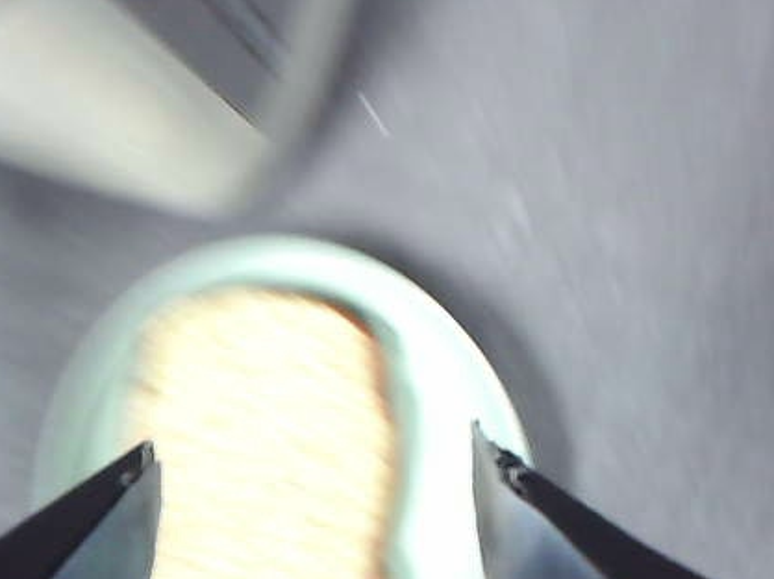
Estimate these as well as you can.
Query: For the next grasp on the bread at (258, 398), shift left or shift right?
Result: Left
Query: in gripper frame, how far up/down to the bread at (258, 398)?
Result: Down: 7.9 cm
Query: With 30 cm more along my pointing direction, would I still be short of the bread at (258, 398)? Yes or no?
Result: No
